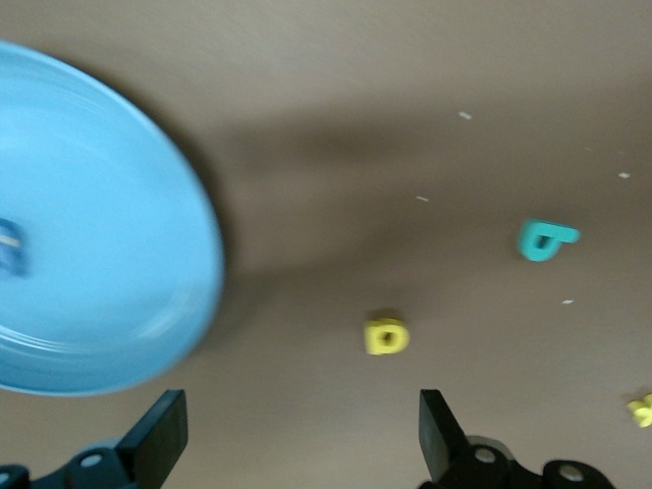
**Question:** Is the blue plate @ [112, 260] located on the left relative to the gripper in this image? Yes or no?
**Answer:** Yes

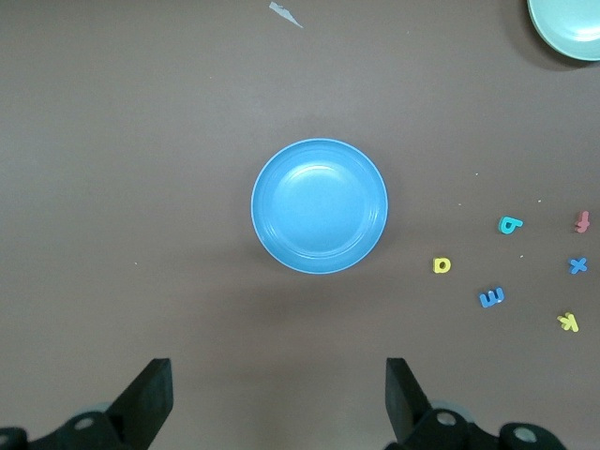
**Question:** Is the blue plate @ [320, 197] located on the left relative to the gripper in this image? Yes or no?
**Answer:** No

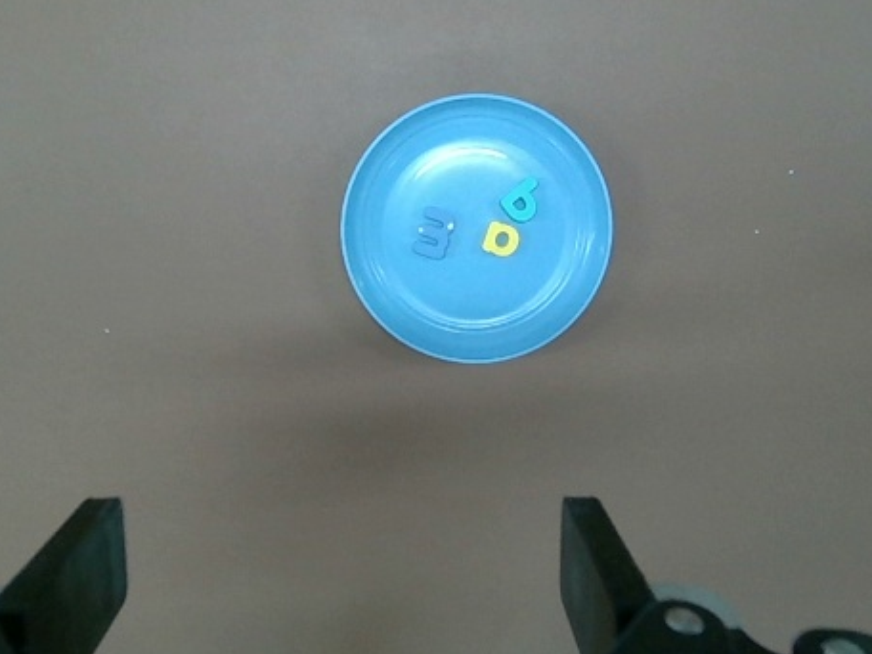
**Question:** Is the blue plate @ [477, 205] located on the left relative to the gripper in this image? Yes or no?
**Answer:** No

